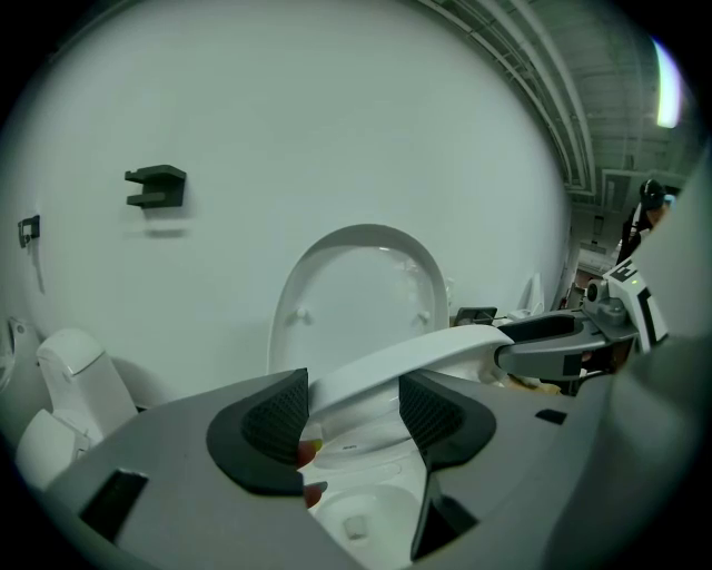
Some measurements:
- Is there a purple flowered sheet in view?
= no
- How far does the camera sit from the seat @ (445, 347)? Use mm.
= 96
